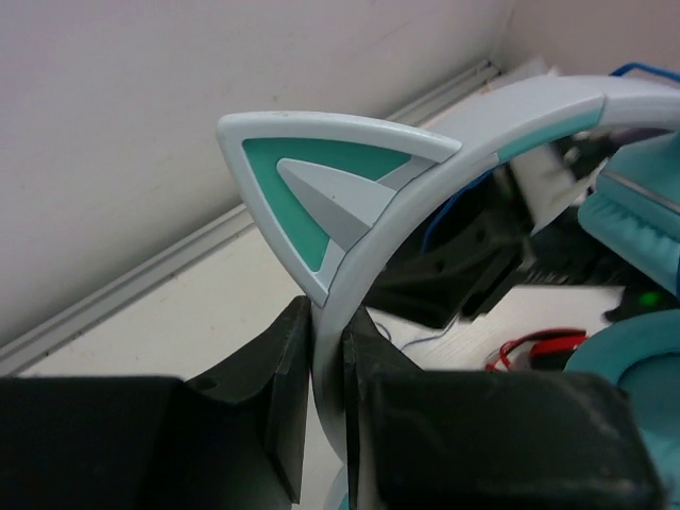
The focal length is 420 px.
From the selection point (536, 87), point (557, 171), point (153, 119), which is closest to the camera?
point (536, 87)

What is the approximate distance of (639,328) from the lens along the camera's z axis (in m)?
0.17

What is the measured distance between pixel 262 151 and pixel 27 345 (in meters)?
0.67

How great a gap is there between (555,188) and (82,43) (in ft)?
1.37

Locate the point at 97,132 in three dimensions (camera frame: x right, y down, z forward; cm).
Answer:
(-27.0, -14.1, 45.2)

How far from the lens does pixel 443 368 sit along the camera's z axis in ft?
1.88

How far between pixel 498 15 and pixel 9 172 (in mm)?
808

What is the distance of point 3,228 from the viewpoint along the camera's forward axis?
467 mm

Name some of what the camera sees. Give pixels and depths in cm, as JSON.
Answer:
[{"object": "teal ear cups", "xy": [636, 223], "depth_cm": 12.0}, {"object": "pale mint cat-ear headband", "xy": [425, 159], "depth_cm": 9.4}]

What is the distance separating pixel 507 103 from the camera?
0.300 feet

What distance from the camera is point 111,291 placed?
619 millimetres

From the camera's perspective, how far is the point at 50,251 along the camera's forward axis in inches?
20.93

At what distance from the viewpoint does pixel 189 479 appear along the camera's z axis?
0.146 feet

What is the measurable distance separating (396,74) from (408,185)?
689 millimetres

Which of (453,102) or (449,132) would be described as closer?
(449,132)

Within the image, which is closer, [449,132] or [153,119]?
[449,132]

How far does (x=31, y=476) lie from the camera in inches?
1.18

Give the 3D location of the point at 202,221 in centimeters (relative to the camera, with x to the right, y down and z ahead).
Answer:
(-22.8, -6.4, 67.4)
